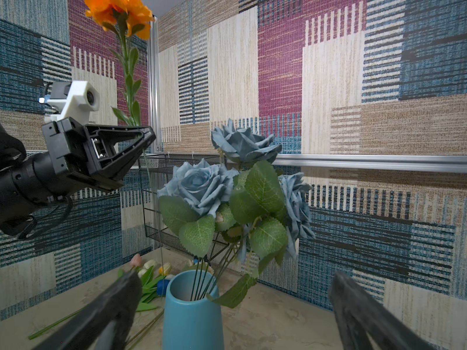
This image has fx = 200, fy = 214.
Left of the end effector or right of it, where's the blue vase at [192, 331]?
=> Left
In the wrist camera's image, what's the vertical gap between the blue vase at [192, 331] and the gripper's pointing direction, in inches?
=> 7.3 inches down
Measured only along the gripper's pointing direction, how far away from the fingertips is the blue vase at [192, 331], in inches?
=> 2.9 inches
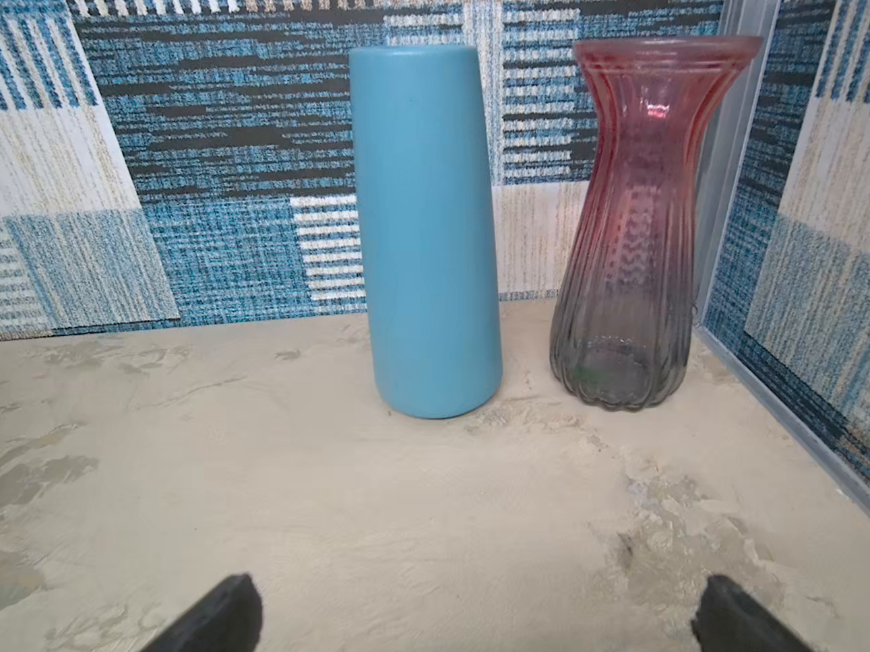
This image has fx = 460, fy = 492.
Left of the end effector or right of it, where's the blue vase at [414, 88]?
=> Left
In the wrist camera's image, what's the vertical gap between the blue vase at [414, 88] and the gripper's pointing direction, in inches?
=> 3.7 inches up
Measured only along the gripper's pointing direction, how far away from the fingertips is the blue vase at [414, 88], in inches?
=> 7.8 inches
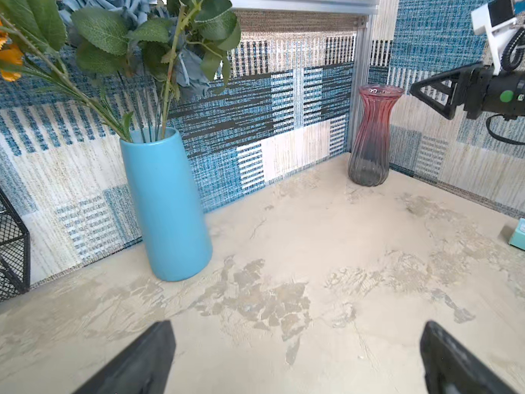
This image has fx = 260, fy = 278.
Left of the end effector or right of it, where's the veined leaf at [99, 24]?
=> Left
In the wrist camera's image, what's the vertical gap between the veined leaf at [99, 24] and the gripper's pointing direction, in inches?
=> 4.4 inches up
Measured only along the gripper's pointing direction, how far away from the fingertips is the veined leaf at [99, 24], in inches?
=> 9.4 inches
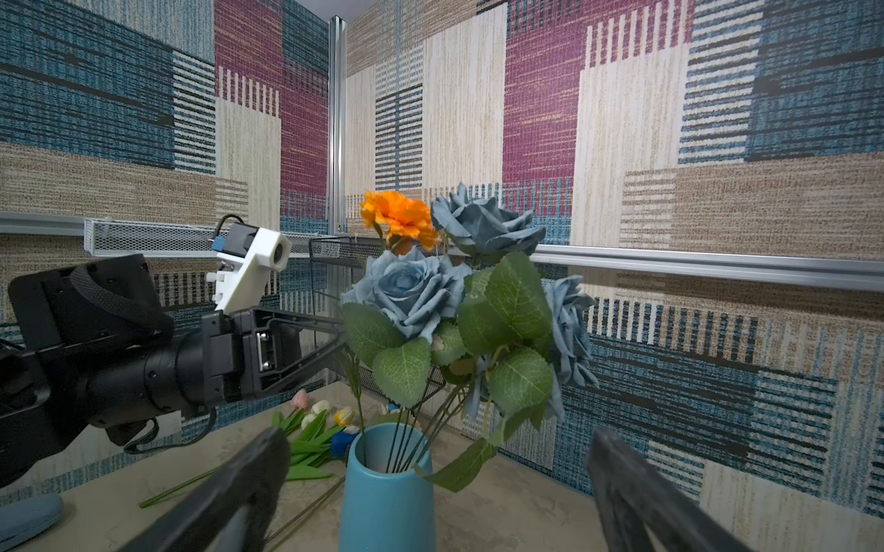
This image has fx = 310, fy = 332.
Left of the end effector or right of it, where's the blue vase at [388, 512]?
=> Left
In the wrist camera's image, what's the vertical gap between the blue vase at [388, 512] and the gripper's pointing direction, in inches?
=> 6.8 inches down
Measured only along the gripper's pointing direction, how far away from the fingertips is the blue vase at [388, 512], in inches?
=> 2.9 inches
